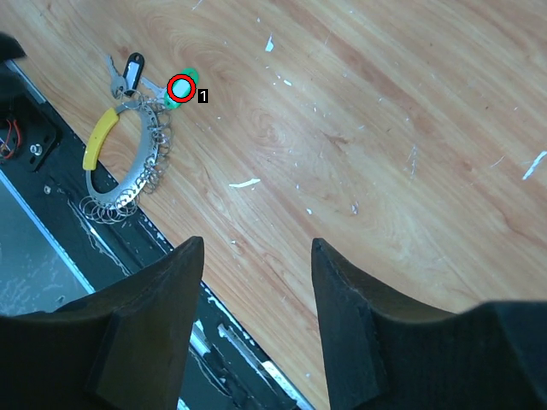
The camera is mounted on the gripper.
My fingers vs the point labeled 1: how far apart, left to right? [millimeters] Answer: left: 89 millimetres
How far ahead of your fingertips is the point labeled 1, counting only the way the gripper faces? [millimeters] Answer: 239 millimetres
